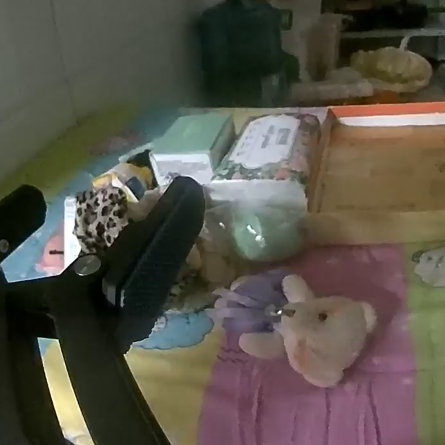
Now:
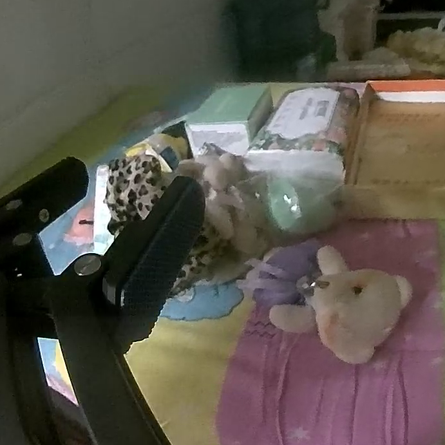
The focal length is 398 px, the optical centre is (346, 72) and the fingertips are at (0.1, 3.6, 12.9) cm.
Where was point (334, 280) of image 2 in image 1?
[300, 308]
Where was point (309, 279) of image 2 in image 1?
[276, 307]
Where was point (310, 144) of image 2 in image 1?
[272, 173]
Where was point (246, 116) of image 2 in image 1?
[210, 145]
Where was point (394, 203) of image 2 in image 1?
[358, 229]
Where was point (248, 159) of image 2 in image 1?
[212, 188]
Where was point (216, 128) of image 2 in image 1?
[180, 157]
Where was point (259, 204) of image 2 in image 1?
[224, 234]
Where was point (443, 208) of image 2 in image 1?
[407, 232]
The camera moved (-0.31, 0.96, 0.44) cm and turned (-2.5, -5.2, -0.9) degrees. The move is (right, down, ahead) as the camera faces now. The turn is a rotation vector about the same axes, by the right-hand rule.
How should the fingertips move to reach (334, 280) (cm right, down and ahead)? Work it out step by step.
In image 1: (300, 308)
Lens distortion: too large to triangulate
Depth by eye ~ 20.0 cm
Right of the camera ~ -0.7 cm
Down from the camera ~ 11.6 cm
From the fingertips = (right, down, depth) - fingertips = (-0.7, 11.6, 20.0) - (0.1, 3.6, 12.9) = (-0.8, 8.0, 7.1) cm
Between the fingers? no
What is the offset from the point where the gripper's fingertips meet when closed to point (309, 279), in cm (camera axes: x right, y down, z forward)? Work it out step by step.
In image 1: (276, 307)
Lens distortion: too large to triangulate
Depth by eye ~ 21.5 cm
Right of the camera ~ -2.2 cm
Down from the camera ~ 12.4 cm
From the fingertips = (right, down, depth) - fingertips = (-2.2, 12.4, 21.5) - (0.1, 3.6, 12.9) = (-2.3, 8.8, 8.6) cm
Between the fingers? no
